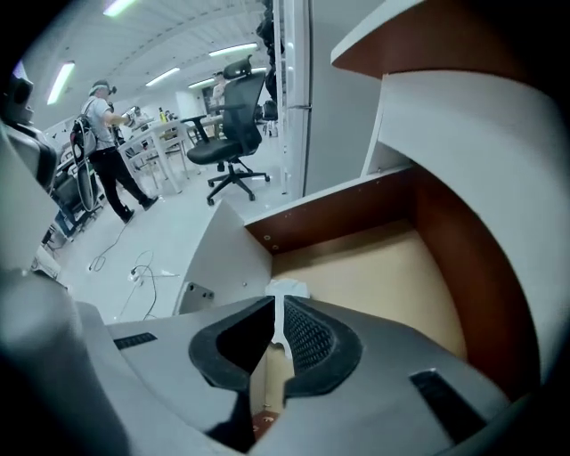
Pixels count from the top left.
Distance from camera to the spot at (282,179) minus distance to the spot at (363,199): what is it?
97.4 cm
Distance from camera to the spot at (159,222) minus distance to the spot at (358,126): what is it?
66.1 cm
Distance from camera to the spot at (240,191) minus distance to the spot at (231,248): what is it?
109.4 cm
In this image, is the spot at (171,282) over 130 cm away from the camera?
No
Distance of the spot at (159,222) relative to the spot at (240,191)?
87.5 cm
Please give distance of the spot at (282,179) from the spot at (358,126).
79.6 cm
